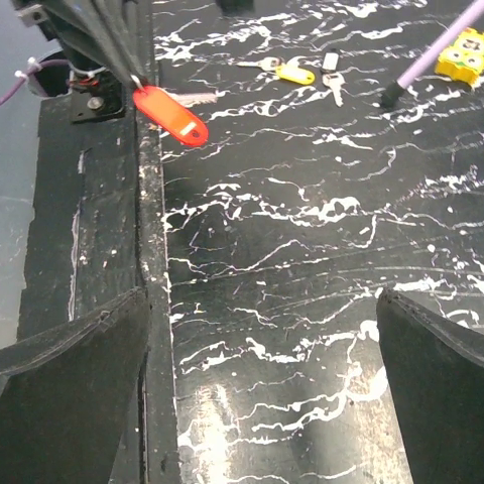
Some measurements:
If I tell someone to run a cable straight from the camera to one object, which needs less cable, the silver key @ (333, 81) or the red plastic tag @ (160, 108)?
The red plastic tag.
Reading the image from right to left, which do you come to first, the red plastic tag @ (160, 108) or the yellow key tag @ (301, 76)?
The yellow key tag.
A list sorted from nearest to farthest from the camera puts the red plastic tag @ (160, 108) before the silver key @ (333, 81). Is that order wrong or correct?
Correct.
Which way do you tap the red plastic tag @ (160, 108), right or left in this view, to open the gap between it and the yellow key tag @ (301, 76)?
Left.
